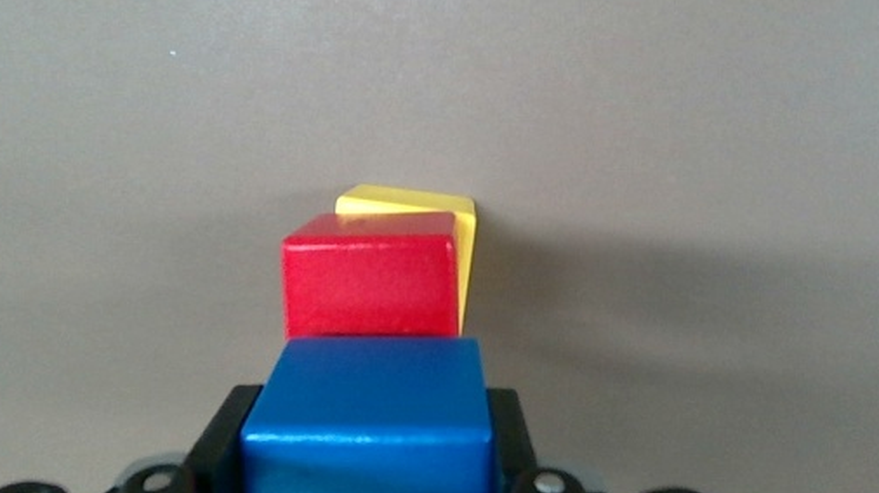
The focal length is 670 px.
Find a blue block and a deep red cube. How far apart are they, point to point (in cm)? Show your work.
Blue block: at (367, 434), depth ≈ 13.1 cm
Deep red cube: at (370, 273), depth ≈ 18.6 cm
Difference across the image ≈ 2.4 cm
Depth difference = 18.6 - 13.1 = 5.5 cm
Total distance = √(difference across the image² + depth difference²) = √(2.4² + 5.5²) = 6.0 cm
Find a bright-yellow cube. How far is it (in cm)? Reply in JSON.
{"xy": [367, 197], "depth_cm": 25.2}
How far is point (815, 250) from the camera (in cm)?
27.7
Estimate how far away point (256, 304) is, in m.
0.295
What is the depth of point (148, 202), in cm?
29.5
